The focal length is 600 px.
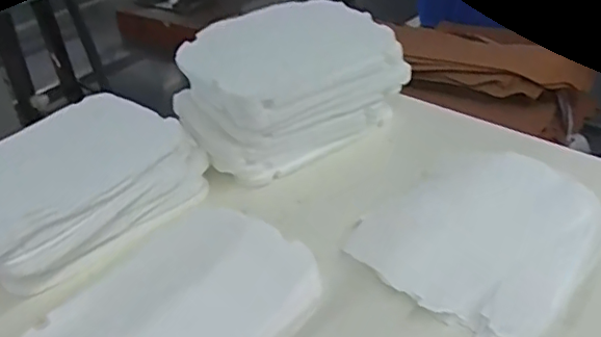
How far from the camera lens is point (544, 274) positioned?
447 mm

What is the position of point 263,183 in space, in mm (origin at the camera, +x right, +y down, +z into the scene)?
(-35, 14, 567)

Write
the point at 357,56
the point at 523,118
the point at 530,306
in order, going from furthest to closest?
the point at 523,118
the point at 357,56
the point at 530,306

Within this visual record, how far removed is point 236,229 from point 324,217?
0.08 m

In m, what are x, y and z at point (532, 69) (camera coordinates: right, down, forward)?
(0.388, -0.166, 0.995)

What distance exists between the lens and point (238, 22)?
1.950 feet

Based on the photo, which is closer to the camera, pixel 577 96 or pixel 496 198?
pixel 496 198

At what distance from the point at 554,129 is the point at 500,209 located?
0.62 m

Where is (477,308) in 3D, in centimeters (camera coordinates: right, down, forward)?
(12.6, 9.9, 42.3)

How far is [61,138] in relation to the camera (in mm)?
571

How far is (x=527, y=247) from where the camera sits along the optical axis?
46.6 cm

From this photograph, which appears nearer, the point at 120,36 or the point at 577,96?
the point at 577,96

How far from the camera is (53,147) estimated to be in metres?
0.57

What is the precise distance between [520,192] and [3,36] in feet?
4.86

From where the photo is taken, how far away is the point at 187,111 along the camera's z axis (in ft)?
1.95

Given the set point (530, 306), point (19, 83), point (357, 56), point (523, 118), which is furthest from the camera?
point (19, 83)

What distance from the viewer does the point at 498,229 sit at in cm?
47.9

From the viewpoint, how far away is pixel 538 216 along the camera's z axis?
485mm

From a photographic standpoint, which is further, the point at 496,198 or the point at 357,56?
the point at 357,56

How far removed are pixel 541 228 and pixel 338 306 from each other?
0.18 m

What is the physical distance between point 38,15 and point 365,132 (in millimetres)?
1485

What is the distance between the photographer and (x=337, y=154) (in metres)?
0.60

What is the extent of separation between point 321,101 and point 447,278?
200 mm
